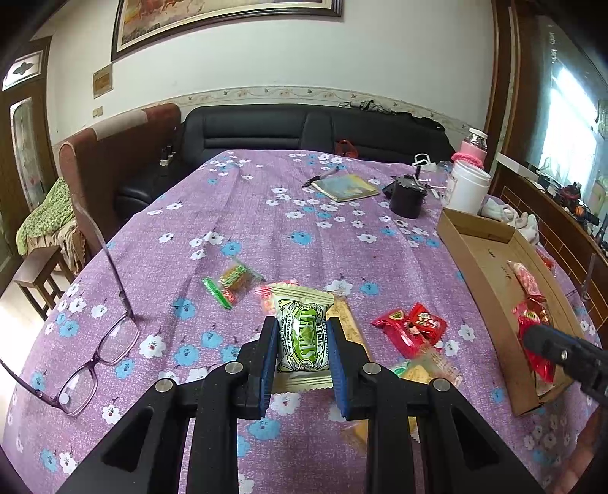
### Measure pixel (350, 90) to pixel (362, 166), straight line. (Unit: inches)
approximately 46.8 in

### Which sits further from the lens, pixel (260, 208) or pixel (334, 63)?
pixel (334, 63)

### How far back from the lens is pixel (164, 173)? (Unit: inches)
approximately 43.1 in

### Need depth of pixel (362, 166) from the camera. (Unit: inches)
approximately 19.6 in

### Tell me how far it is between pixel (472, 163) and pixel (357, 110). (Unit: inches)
approximately 43.8 in

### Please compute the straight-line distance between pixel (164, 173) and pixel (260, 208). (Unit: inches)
approximately 43.8 in

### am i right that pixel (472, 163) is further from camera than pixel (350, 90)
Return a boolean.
false

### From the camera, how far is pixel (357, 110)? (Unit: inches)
approximately 48.0 in

